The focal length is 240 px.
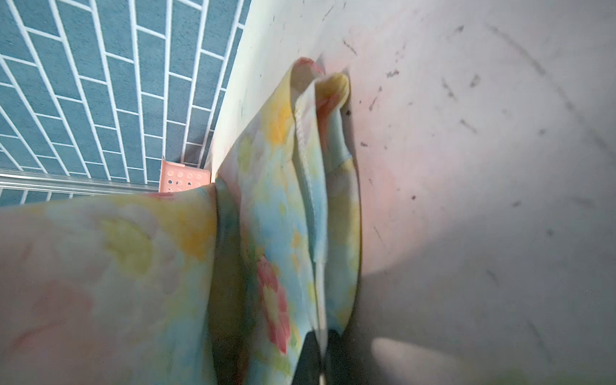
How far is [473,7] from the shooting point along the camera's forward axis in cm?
6.8

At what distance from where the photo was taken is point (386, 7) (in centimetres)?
9.8

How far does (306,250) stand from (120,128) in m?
0.61

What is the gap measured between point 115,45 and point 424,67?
47.0 centimetres

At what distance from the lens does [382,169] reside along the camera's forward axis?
9.1 cm

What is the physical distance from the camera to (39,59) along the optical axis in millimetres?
392

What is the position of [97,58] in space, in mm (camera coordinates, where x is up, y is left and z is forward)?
(191, 320, 399)

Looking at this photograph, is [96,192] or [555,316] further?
[96,192]

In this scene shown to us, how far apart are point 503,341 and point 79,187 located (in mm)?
906

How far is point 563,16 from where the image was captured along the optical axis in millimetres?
51

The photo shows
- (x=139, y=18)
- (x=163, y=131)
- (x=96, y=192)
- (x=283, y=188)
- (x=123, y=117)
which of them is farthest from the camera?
(x=96, y=192)

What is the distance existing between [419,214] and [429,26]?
0.06 m

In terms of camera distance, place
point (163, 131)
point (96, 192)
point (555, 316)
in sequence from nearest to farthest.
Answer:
point (555, 316)
point (163, 131)
point (96, 192)

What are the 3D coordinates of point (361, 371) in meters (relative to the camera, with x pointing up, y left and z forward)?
(-0.064, -0.021, 0.090)

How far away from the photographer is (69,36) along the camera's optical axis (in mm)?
367

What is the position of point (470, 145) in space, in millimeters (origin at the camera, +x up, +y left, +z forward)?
(12, -44, 64)

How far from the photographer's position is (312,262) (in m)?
0.09

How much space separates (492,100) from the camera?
0.06 metres

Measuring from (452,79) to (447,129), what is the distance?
0.54 inches

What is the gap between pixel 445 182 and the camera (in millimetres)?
69

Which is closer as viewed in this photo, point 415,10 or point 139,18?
point 415,10

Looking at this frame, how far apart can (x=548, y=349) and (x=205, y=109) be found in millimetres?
562

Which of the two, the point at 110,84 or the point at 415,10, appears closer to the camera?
the point at 415,10
